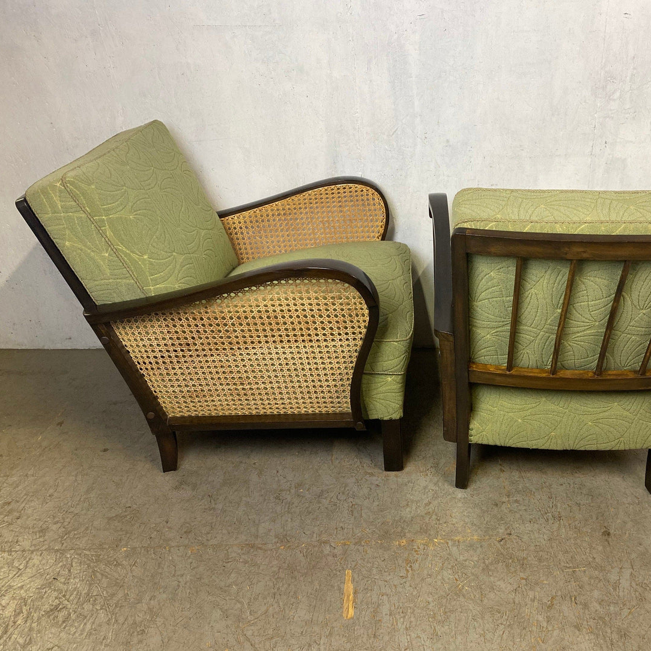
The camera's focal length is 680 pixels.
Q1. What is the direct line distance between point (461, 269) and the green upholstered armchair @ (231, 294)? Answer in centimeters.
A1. A straight line from point (461, 269) to the green upholstered armchair @ (231, 294) would be 44.7 cm long.

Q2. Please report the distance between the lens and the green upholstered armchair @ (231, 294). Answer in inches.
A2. Looking through the camera, the green upholstered armchair @ (231, 294) is about 48.7 in away.

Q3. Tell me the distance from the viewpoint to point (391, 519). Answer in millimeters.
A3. From the viewpoint of this photo, point (391, 519) is 1316 mm away.

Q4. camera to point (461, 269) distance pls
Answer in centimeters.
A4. The z-distance from the camera to point (461, 269) is 105.9 cm.

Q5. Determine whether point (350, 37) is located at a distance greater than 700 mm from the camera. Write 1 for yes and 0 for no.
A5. 1

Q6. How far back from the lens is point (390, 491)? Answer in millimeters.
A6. Measured from the camera, point (390, 491) is 1383 mm away.

